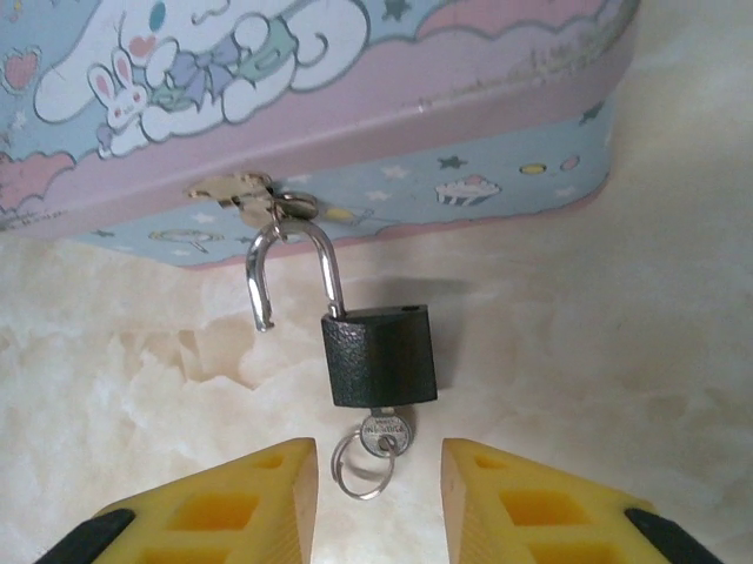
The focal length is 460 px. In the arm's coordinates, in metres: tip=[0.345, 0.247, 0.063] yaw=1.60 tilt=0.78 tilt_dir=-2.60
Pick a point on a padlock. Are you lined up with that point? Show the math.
Padlock: at (379, 356)
Where the gripper would land, going straight down: (454, 436)
Gap right in the image ~ -0.014 m
Gap up in the image ~ 0.023 m
Image right, in the arm's axes = (cos(yaw), sin(yaw)) = (cos(1.60), sin(1.60)) = (-0.029, 1.000)
Image up, in the arm's axes = (-sin(yaw), cos(yaw)) = (-1.000, -0.029)
Move = gap right * image right + gap up * image up = -0.014 * (-0.029, 1.000) + 0.023 * (-1.000, -0.029) = (-0.023, -0.015) m
Goal = tip + move = (0.345, 0.247) + (-0.023, -0.015) = (0.322, 0.232) m
Distance to move = sqrt((-0.023)**2 + (-0.015)**2) = 0.027 m
Lined up (within 0.02 m)? 0.027 >= 0.02, so no
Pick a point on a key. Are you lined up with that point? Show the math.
Key: at (385, 434)
Where the gripper would land, going straight down: (454, 436)
Gap right in the image ~ -0.020 m
Gap up in the image ~ 0.001 m
Image right, in the arm's axes = (cos(yaw), sin(yaw)) = (cos(1.60), sin(1.60)) = (-0.029, 1.000)
Image up, in the arm's axes = (-sin(yaw), cos(yaw)) = (-1.000, -0.029)
Move = gap right * image right + gap up * image up = -0.020 * (-0.029, 1.000) + 0.001 * (-1.000, -0.029) = (0.000, -0.020) m
Goal = tip + move = (0.345, 0.247) + (0.000, -0.020) = (0.345, 0.227) m
Distance to move = sqrt(0.000**2 + (-0.020)**2) = 0.02000 m
Lined up (within 0.02 m)? 0.02000 >= 0.02, so no
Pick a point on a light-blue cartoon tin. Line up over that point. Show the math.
Light-blue cartoon tin: at (354, 131)
Where the gripper would land, going straight down: (454, 436)
Gap right in the image ~ 0.007 m (as if seen from straight overhead; perspective puts the point's pixel left of the landing spot)
Gap up in the image ~ 0.060 m
Image right, in the arm's axes = (cos(yaw), sin(yaw)) = (cos(1.60), sin(1.60)) = (-0.029, 1.000)
Image up, in the arm's axes = (-sin(yaw), cos(yaw)) = (-1.000, -0.029)
Move = gap right * image right + gap up * image up = 0.007 * (-0.029, 1.000) + 0.060 * (-1.000, -0.029) = (-0.060, 0.005) m
Goal = tip + move = (0.345, 0.247) + (-0.060, 0.005) = (0.285, 0.252) m
Distance to move = sqrt((-0.060)**2 + 0.005**2) = 0.060 m
Lined up before the move (within 0.02 m)? 0.060 >= 0.02, so no
